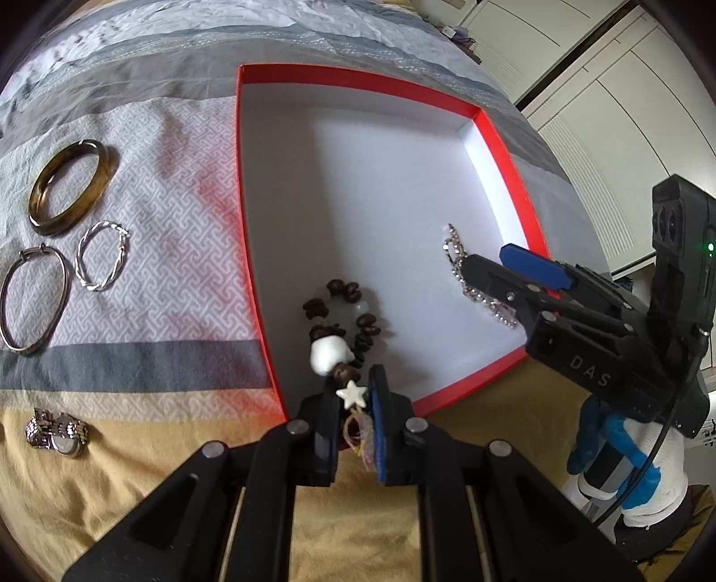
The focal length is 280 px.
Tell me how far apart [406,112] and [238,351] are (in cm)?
21.4

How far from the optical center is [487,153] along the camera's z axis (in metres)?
0.198

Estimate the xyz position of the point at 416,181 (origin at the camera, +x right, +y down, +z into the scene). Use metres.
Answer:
(0.045, -0.088, 0.184)

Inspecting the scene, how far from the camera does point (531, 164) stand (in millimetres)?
305

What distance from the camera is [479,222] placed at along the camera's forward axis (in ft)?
0.649

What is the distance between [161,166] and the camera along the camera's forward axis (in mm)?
120

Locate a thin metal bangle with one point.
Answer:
(31, 304)

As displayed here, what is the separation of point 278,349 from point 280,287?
30 millimetres

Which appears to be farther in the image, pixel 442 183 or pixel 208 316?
pixel 442 183

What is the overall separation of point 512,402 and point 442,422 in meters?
0.067

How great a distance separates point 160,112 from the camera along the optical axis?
0.410 ft

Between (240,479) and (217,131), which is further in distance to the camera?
(217,131)

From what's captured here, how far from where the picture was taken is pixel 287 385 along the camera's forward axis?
11.8 cm

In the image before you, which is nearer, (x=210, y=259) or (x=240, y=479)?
(x=240, y=479)

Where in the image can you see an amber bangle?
(68, 187)

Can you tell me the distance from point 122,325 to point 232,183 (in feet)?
0.319

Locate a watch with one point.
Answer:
[56,437]

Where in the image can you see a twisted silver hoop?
(100, 256)

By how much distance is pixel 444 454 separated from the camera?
0.210ft

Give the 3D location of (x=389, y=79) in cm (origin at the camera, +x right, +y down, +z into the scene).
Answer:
(2.5, -15.8, 14.8)

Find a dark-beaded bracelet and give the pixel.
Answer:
[344,314]

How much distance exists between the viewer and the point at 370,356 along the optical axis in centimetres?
13.6
